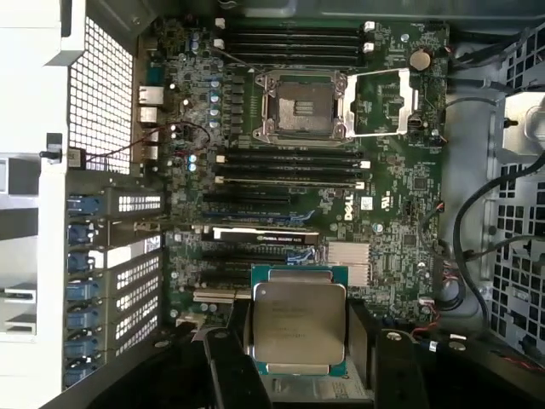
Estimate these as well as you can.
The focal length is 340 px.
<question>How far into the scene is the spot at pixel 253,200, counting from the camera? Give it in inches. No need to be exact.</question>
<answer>~13 in</answer>
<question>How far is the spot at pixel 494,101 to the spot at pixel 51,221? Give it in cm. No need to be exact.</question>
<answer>~42 cm</answer>
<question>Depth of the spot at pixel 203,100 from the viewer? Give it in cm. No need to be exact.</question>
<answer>~35 cm</answer>
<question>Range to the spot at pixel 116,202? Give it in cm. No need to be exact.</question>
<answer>~26 cm</answer>
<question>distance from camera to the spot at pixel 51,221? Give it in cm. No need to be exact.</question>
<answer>~21 cm</answer>
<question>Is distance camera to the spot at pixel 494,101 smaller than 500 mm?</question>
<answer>yes</answer>
